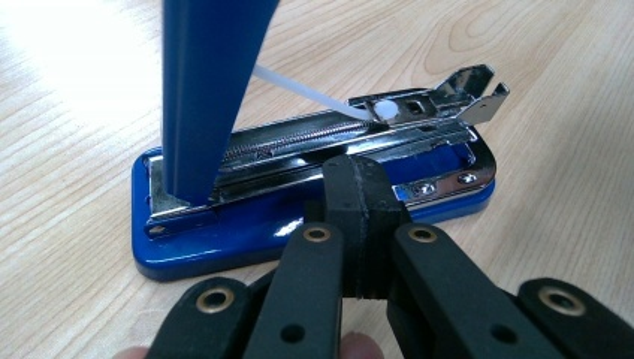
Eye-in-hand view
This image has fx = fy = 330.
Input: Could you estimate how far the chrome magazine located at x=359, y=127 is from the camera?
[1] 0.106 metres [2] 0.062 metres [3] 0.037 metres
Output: [1] 0.106 metres
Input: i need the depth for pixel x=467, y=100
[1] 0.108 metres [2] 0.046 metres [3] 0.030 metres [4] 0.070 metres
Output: [1] 0.108 metres
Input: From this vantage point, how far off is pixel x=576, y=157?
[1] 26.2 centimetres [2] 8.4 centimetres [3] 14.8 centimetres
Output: [3] 14.8 centimetres
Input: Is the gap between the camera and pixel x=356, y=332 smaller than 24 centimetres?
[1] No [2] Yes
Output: [2] Yes
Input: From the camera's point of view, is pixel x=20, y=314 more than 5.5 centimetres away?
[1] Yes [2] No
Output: [1] Yes
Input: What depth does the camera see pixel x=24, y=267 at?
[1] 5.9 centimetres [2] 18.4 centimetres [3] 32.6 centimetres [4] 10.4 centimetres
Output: [4] 10.4 centimetres
